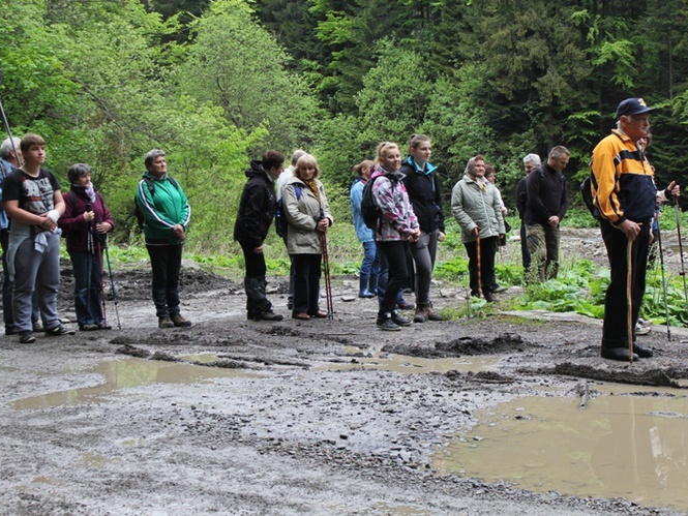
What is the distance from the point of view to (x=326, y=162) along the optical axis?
4722 cm

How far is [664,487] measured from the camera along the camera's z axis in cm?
389

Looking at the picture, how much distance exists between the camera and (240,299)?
13.1 m

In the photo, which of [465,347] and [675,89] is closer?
[465,347]

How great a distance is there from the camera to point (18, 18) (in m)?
25.2

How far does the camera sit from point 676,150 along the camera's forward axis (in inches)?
1512

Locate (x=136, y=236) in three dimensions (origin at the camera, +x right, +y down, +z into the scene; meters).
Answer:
(-6.82, -0.71, 26.33)

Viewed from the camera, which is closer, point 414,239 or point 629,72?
point 414,239

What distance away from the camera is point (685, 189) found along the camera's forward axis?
37.7 m

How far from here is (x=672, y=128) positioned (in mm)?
39635

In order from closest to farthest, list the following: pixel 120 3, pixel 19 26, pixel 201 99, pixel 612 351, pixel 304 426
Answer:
pixel 304 426 → pixel 612 351 → pixel 19 26 → pixel 120 3 → pixel 201 99

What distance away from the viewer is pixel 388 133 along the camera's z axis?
46.4 meters

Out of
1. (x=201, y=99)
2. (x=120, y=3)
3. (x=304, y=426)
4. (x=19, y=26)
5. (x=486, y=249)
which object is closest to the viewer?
(x=304, y=426)

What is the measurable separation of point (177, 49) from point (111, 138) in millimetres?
20622

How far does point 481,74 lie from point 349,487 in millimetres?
41949

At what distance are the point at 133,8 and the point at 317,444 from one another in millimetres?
42908

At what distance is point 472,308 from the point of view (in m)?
9.87

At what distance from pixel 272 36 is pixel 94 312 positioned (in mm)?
45023

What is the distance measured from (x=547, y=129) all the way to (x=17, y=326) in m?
35.7

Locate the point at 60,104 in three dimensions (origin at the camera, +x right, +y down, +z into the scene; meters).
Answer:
(-9.38, -5.07, 26.58)

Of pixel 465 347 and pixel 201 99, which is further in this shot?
pixel 201 99

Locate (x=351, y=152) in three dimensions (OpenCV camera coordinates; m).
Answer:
(0.43, -6.22, 47.31)

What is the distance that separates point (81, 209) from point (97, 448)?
5.40m
